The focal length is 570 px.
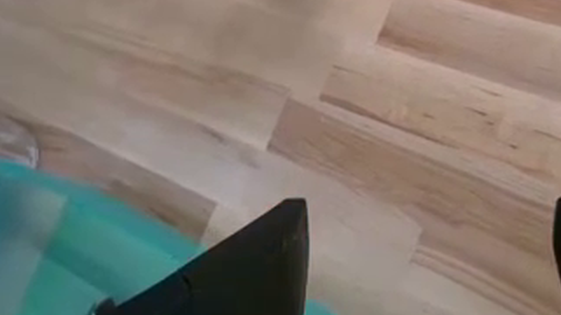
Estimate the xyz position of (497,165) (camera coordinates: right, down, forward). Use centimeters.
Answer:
(12.5, 0.5, 31.3)

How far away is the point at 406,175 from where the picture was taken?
1.107 feet

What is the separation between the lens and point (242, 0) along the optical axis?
0.41 meters

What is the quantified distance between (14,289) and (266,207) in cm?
20.6

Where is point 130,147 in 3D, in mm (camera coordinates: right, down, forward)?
(-105, -8, 436)

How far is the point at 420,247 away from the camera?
0.33 metres

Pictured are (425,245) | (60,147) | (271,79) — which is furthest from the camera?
(60,147)

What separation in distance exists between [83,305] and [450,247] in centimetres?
26.1

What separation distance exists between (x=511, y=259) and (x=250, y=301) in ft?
0.87

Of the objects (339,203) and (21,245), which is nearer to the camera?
(339,203)

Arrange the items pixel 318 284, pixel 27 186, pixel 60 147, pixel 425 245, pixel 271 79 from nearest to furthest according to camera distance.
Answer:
pixel 425 245
pixel 318 284
pixel 271 79
pixel 27 186
pixel 60 147

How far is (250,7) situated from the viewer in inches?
16.15

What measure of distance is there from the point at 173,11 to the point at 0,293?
235mm

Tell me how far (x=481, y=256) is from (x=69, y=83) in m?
0.34

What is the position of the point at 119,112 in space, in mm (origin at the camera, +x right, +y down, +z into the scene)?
(-116, -34, 447)

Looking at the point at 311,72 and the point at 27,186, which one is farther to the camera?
the point at 27,186

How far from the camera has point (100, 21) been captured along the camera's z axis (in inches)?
18.59

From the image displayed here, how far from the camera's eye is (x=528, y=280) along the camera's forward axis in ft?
0.97

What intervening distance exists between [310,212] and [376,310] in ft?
0.24

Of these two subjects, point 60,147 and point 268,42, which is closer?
point 268,42

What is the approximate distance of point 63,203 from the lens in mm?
453

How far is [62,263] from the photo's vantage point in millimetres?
444

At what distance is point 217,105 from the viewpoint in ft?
1.34
